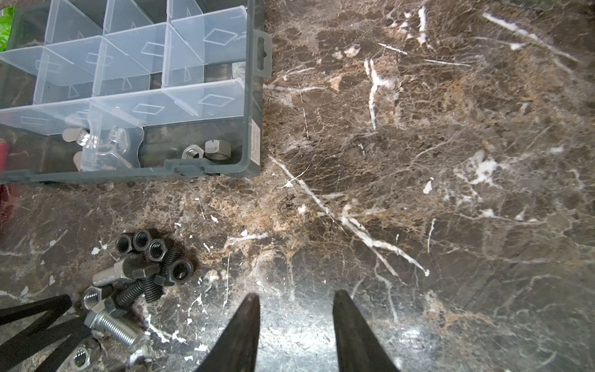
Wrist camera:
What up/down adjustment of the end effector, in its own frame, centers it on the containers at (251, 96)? up 2.7 in
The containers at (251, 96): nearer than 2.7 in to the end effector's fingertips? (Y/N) N
